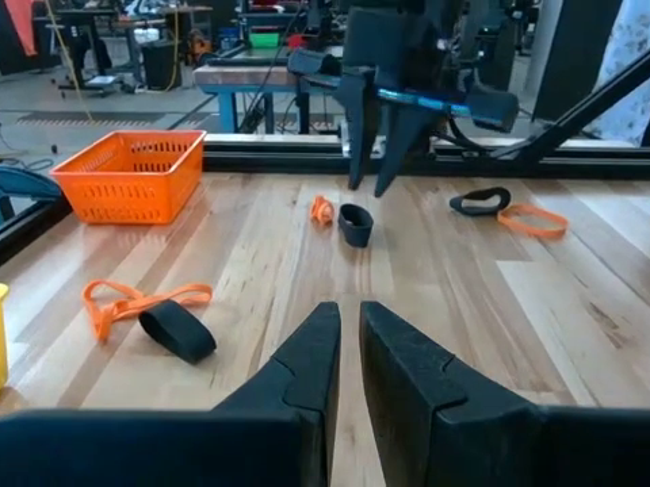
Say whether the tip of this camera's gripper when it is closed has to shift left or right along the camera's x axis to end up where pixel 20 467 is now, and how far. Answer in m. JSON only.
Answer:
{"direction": "left", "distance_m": 0.032}

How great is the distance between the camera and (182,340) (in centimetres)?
25.4

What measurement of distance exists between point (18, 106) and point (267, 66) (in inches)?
165.41

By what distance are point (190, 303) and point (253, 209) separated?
16.9 cm

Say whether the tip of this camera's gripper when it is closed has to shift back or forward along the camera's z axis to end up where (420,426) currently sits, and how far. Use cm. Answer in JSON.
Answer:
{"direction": "back", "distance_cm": 4.5}

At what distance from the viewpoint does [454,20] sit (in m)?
0.326

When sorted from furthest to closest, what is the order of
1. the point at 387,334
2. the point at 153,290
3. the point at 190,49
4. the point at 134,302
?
1. the point at 190,49
2. the point at 153,290
3. the point at 134,302
4. the point at 387,334

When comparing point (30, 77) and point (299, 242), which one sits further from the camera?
point (30, 77)

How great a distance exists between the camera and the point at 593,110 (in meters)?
0.506

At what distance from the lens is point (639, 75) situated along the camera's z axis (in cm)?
48.6

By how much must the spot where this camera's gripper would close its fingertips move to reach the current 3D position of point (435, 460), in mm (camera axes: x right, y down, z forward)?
(8, 9, -51)

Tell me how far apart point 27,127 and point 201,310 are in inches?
179.26

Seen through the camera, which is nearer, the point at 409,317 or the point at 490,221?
the point at 409,317

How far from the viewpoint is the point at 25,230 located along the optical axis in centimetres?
38.3

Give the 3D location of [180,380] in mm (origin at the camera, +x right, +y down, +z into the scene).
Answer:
(-82, 78, 246)

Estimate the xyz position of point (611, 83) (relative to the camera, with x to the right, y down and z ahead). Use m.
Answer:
(0.321, -0.180, 0.497)

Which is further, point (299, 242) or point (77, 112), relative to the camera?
point (77, 112)

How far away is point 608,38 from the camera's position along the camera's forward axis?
132.96 inches

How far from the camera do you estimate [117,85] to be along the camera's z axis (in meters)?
4.884

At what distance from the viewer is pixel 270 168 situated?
1.809 feet

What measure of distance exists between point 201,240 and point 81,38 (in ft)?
17.976

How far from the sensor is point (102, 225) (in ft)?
1.370

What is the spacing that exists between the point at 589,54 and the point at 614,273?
153.21 inches

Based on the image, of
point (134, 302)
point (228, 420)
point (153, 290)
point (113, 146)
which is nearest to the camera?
point (228, 420)

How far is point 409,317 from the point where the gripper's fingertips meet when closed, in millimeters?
200

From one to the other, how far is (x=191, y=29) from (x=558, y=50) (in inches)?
146.50

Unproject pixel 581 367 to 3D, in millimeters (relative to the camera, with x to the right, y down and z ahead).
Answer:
(151, 73, 260)
